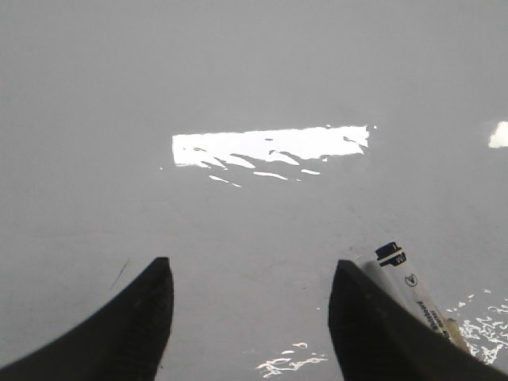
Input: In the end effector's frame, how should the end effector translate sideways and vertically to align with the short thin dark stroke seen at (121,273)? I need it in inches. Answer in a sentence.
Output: To center the short thin dark stroke seen at (121,273) on the tool axis, the gripper moves 2.8 inches to the left and 2.1 inches down.
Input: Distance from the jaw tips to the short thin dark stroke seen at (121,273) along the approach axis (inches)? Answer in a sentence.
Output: The forward distance from the fingertips along the tool axis to the short thin dark stroke seen at (121,273) is 3.3 inches.
